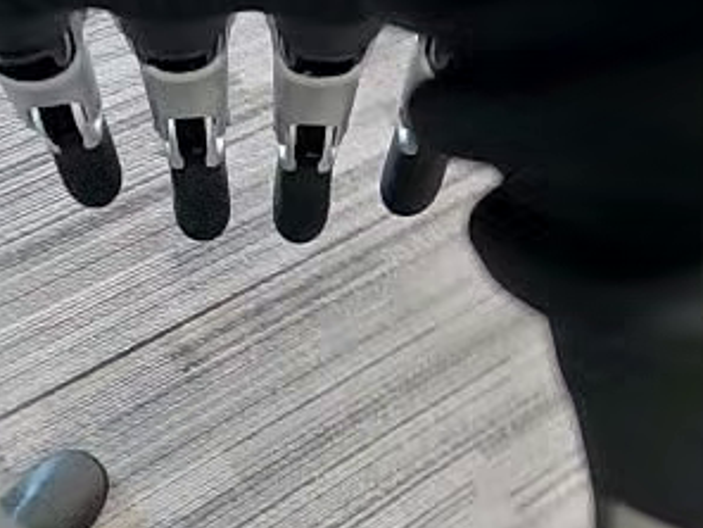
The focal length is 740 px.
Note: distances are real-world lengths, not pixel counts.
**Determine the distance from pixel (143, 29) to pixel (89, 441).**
45.6 centimeters

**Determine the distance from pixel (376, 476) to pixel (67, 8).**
52.0 centimeters

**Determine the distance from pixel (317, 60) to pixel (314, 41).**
1.7 centimeters

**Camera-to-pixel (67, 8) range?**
9.1 centimeters

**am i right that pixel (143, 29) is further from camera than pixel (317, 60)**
No

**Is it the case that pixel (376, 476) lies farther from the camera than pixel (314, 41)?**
Yes

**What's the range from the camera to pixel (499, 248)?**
6.5 centimeters

